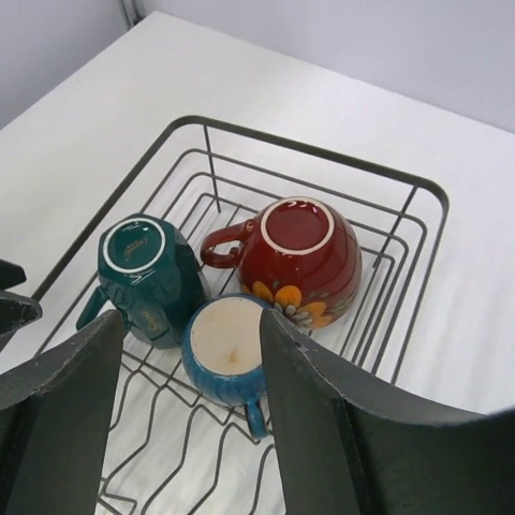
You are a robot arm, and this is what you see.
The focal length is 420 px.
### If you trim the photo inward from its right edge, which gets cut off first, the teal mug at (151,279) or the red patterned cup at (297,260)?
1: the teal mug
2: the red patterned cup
2

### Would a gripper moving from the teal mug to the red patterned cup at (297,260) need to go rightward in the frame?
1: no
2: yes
2

